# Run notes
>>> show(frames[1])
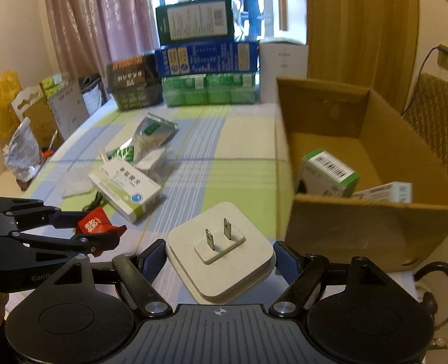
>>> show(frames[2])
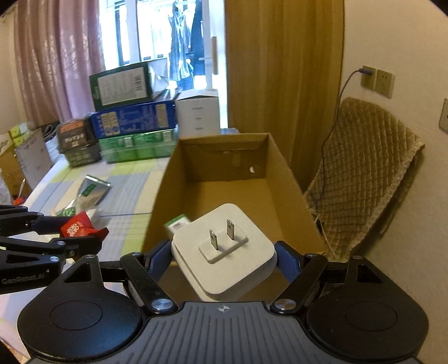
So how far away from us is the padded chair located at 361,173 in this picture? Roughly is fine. 60 centimetres
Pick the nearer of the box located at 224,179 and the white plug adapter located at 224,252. the white plug adapter
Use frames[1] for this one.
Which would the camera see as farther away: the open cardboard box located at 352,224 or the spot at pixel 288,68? the spot at pixel 288,68
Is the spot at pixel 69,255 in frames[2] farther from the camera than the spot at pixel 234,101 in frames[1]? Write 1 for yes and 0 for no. 0
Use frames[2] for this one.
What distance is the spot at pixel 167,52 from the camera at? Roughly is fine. 165 centimetres
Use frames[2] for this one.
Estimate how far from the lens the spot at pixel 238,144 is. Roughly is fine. 46 centimetres
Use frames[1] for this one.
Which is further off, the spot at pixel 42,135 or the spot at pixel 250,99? the spot at pixel 42,135
